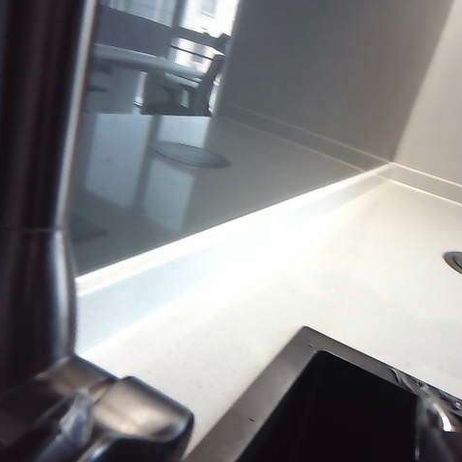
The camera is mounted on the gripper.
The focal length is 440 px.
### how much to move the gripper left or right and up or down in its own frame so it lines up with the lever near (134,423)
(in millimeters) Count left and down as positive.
[44, 46]

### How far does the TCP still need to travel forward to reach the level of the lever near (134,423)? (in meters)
0.030

